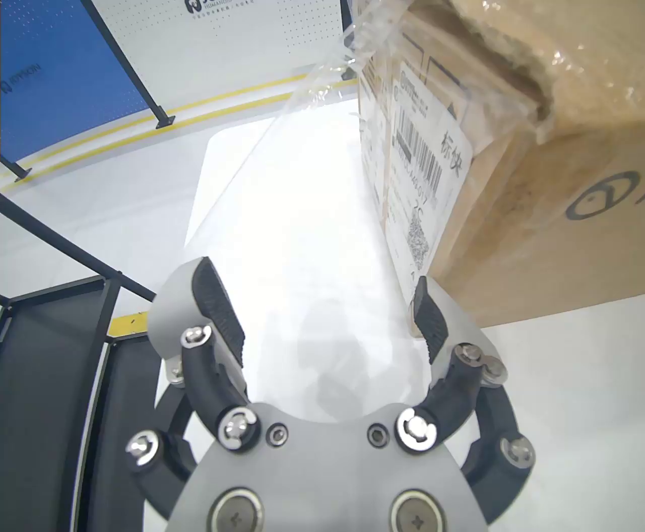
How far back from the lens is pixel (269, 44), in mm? 1584 millimeters
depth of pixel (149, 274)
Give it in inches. 40.6 inches
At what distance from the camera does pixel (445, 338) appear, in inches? 3.5 inches
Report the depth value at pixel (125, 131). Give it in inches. 70.0 inches
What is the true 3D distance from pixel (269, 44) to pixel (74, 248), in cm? 189.8 centimeters
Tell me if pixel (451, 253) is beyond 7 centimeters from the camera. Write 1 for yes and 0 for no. 1
